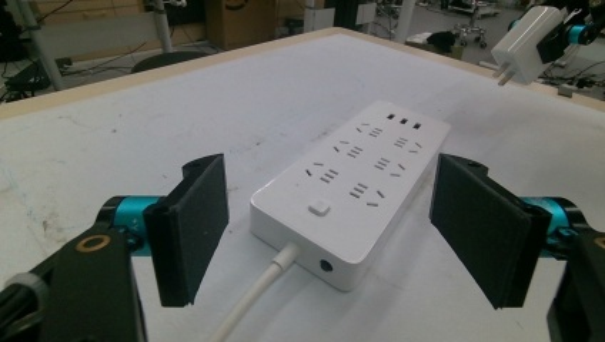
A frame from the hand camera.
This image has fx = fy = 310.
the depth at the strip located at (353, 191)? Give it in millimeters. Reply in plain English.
As far as I can tell, the strip located at (353, 191) is 226mm from the camera.
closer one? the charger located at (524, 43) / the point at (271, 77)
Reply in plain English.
Of the charger located at (524, 43) and the point at (271, 77), the camera is closer to the charger located at (524, 43).
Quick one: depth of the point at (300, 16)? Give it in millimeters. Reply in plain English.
The point at (300, 16) lies at roughly 3001mm from the camera.
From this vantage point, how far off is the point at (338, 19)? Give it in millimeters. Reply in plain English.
The point at (338, 19) appears at a camera distance of 1465mm.
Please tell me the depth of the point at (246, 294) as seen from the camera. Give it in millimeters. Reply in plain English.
The image puts the point at (246, 294) at a depth of 174mm.
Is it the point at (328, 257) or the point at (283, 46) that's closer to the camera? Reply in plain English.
Looking at the point at (328, 257) and the point at (283, 46), the camera sits closer to the point at (328, 257).
